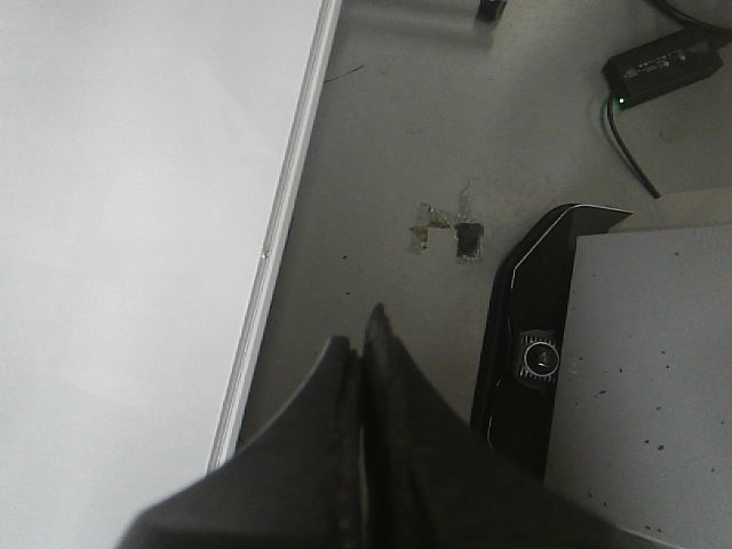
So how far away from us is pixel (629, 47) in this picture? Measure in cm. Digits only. 108.5
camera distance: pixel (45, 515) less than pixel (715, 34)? Yep.
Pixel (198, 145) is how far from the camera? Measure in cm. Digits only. 33.0
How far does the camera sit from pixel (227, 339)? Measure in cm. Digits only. 35.6
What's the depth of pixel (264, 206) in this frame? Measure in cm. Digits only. 37.4
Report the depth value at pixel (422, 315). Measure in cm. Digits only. 102.4
